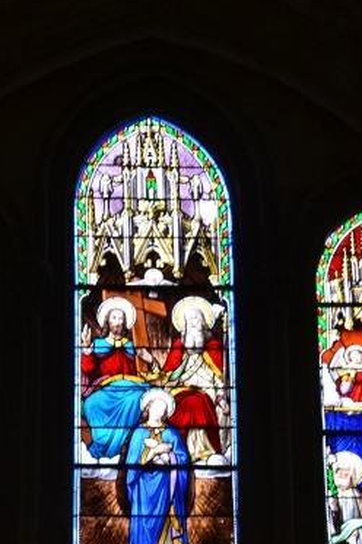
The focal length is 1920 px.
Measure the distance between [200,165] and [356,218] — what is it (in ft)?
3.93

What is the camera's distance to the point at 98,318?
43.9 feet

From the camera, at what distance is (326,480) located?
12.9 meters

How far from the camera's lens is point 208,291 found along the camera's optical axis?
1352cm

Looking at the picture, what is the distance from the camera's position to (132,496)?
12.8 meters

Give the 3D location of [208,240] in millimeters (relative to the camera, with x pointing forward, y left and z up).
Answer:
(13716, -193, 224)

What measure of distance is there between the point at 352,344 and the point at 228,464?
1267 millimetres

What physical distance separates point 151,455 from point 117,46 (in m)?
2.94

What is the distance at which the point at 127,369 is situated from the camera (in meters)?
13.2

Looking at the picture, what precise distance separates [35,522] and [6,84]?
3.03 meters

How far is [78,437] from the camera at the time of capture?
13.0m

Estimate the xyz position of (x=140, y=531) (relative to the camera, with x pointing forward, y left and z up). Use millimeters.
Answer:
(12718, 267, -1723)

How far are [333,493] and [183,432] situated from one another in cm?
110

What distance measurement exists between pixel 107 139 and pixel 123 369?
1.82 metres

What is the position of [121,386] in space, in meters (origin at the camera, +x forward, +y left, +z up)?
(13.16, 0.41, -0.79)

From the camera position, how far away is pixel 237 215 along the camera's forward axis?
13733 mm

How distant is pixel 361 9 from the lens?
13279 millimetres

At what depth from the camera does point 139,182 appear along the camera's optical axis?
13.9 m
